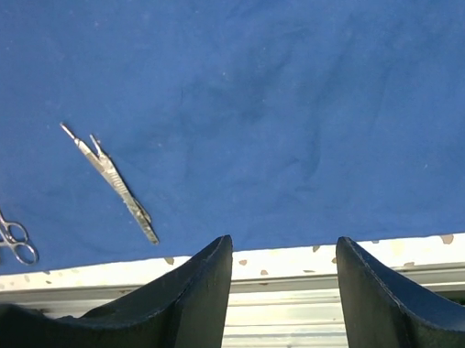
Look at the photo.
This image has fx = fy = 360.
Could you tell me how far to the left or right the laid tweezers seen at column 101, row 160 is from the fingers (m)? Format: JSON Count right as positive. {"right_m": -0.17}
Which way is the silver instrument seen at column 3, row 233, left or right of the gripper jaws? Format: JSON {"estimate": "left"}
How far forward along the approach axis does the blue cloth seen at column 278, row 112 sit relative to the gripper's fingertips (m)? Format: JSON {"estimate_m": 0.16}
remaining gripper advance to the laid tweezers seen at column 101, row 160 (m)? Format: JSON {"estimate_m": 0.16}
